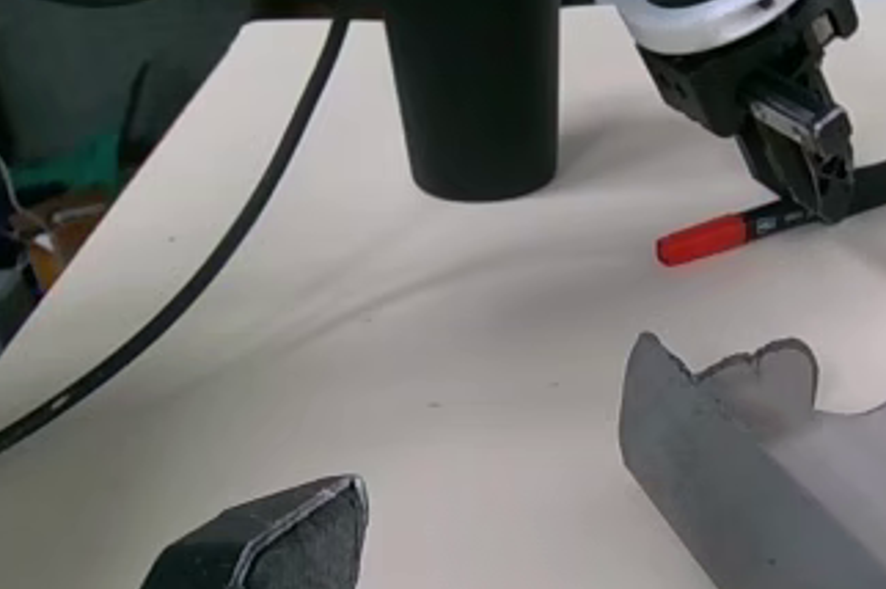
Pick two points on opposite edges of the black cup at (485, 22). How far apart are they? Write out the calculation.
Real size ~ 6.3 cm
Edges: (383, 22), (557, 22)
Size in the image = 557 - 383 = 174 px
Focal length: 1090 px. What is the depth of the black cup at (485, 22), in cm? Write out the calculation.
Distance from the camera = focal length * real size / size in the image = 1090 * 6.3 / 174 = 39.5 cm
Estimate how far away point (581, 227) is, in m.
0.40
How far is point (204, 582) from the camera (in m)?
0.07
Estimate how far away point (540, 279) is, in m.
0.36
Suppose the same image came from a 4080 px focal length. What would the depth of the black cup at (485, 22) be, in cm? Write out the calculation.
Distance from the camera = focal length * real size / size in the image = 4080 * 6.3 / 174 = 147.7 cm
